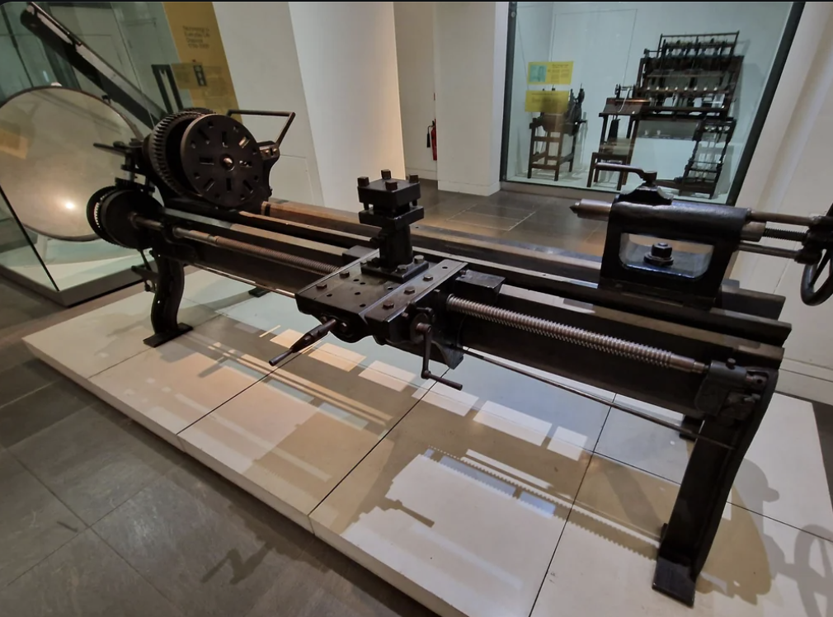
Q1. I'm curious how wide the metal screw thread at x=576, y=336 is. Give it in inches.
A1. Around 1.7 in, I'd say.

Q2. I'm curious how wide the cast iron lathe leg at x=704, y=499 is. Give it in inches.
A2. Around 5.5 in, I'd say.

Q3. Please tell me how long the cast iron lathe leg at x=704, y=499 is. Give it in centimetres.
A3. 72.1 cm, roughly.

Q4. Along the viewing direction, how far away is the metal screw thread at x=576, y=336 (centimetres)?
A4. That's 143.2 cm.

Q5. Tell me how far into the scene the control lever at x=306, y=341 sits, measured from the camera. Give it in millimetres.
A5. 1373 mm from the camera.

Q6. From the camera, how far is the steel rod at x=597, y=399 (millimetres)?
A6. About 1448 mm.

